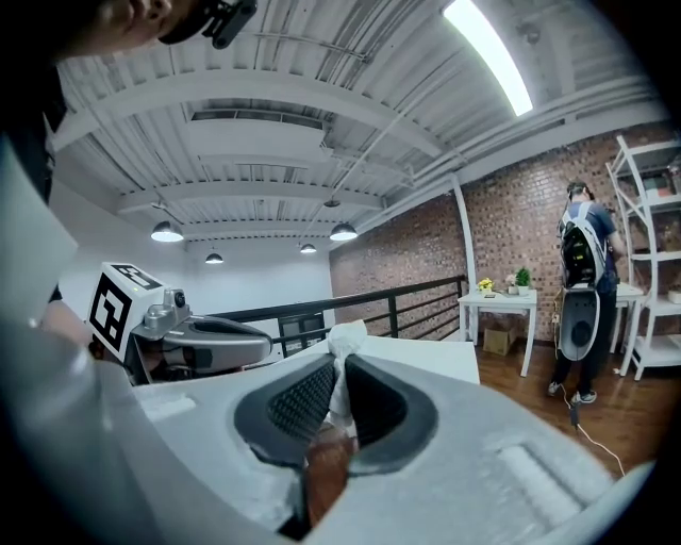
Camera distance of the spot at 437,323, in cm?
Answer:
It's roughly 260.0 cm from the lens.
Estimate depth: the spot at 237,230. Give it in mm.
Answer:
3694 mm or so.
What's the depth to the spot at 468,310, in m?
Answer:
2.028 m, roughly.
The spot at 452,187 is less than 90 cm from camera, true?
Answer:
nope
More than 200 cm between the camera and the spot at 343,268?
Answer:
yep
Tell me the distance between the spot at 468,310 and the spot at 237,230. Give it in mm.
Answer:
Around 5199 mm, point to point.
